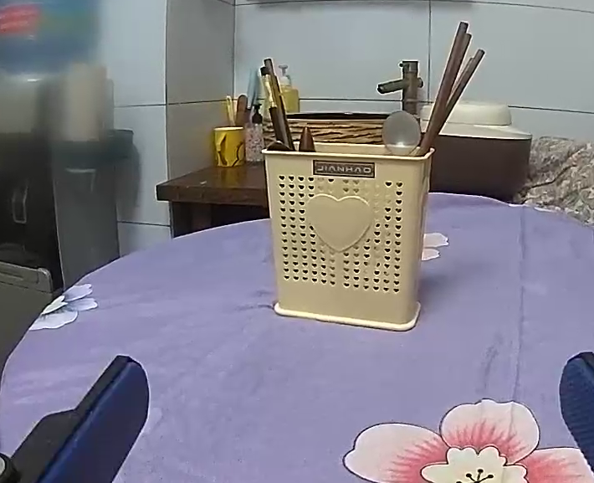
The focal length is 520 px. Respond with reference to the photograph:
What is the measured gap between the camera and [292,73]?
1461 millimetres

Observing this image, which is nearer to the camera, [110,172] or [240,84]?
[110,172]

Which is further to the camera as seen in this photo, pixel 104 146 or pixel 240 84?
pixel 240 84

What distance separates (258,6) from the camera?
143.3 centimetres

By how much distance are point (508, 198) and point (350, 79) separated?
651mm

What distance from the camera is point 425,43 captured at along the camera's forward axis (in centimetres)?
133.3

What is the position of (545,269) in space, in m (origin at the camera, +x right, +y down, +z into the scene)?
(0.289, 0.036, 0.552)

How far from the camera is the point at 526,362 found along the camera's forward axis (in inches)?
14.66

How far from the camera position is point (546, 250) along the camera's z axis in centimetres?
60.9

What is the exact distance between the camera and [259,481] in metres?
0.269

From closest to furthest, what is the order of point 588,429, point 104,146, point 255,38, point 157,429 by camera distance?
1. point 588,429
2. point 157,429
3. point 104,146
4. point 255,38

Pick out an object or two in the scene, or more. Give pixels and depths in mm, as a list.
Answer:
- purple flowered cloth [396,426]: 313 mm
- metal spoon [402,132]: 446 mm
- cream perforated utensil holder [347,239]: 434 mm

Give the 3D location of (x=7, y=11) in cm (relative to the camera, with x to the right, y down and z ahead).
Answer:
(-67.1, -50.1, 94.9)

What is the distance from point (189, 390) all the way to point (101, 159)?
0.828m

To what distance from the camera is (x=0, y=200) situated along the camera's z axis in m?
1.071

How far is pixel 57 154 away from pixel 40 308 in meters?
0.350

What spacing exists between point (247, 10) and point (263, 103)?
0.967 ft

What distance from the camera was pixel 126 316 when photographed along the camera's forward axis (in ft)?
1.552
